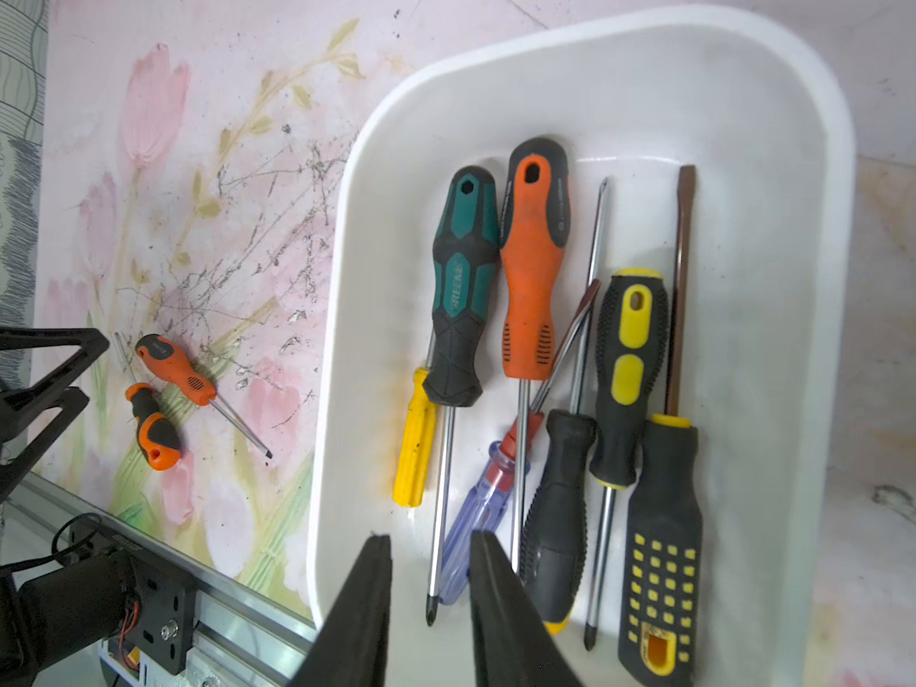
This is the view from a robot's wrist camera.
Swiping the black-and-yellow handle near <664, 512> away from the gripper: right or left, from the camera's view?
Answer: Right.
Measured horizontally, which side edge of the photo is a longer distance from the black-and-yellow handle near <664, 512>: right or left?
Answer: Left.
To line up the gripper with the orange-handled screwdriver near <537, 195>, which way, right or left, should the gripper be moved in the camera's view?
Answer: Right.
